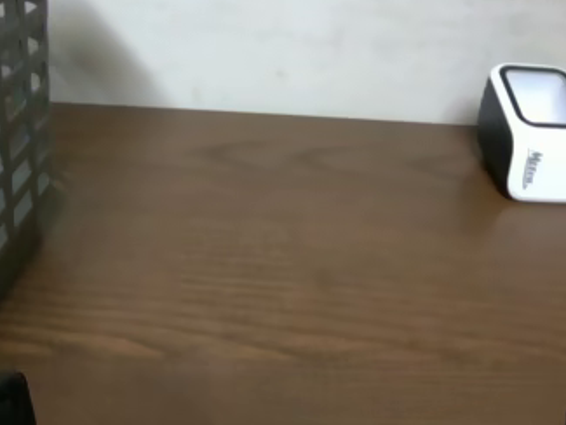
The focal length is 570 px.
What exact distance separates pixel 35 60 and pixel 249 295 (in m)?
0.191

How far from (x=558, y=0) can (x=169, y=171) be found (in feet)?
1.368

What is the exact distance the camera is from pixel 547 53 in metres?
0.582

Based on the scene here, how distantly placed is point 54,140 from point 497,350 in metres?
0.421

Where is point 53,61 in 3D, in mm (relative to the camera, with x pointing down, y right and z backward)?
(-154, -234, -579)

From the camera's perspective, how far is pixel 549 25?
56.6 cm

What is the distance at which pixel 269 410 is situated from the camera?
296 mm

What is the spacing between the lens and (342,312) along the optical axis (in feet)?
1.183

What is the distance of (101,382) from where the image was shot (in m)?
0.303

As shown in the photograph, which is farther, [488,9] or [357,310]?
[488,9]

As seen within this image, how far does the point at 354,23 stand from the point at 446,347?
35.2cm

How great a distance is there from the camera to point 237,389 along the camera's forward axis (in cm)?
30.5

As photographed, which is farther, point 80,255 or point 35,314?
point 80,255

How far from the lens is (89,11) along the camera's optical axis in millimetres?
553

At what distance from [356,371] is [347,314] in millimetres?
46

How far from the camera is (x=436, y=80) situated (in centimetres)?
59.6

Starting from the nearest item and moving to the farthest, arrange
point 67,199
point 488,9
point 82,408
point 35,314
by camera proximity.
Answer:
point 82,408 < point 35,314 < point 67,199 < point 488,9

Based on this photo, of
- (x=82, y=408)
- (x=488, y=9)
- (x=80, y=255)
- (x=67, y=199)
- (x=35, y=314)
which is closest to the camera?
(x=82, y=408)

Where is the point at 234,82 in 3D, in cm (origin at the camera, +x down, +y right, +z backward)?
(-13.6, -5.1, -59.4)

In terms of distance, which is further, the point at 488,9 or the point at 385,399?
the point at 488,9

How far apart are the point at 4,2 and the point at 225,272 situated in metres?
0.205

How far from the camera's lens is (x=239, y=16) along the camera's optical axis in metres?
0.558

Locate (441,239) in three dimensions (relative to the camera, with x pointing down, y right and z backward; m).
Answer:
(0.021, 0.123, -0.436)
